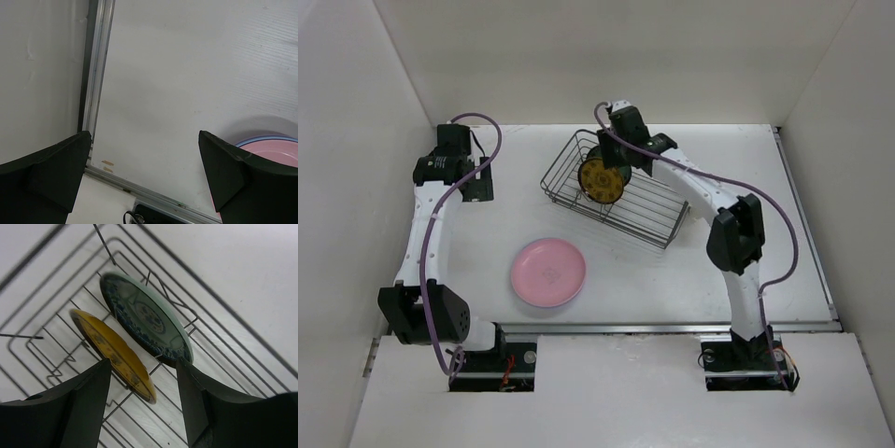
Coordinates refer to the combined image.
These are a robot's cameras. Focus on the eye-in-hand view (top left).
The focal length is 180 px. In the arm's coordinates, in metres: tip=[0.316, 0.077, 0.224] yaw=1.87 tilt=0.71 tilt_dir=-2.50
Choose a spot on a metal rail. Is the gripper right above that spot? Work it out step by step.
Metal rail: pixel (95, 79)
Going straight down, the gripper lands at: (178, 99)
Error right in the image ≈ -0.184 m
Error up in the image ≈ 0.035 m
Image right, in the arm's axes = (cos(yaw), sin(yaw)) = (cos(1.87), sin(1.87)) = (-0.295, 0.956)
Image up, in the arm's axes = (-sin(yaw), cos(yaw)) = (-0.956, -0.295)
Move = error right * image right + error up * image up = -0.184 * (-0.295, 0.956) + 0.035 * (-0.956, -0.295) = (0.021, -0.186) m
New position = tip + move = (0.316, 0.077) + (0.021, -0.186) = (0.337, -0.109) m
Length of the move = sqrt(0.021^2 + (-0.186)^2) = 0.187 m
Lined up (within 0.02 m)? 0.187 >= 0.02, so no
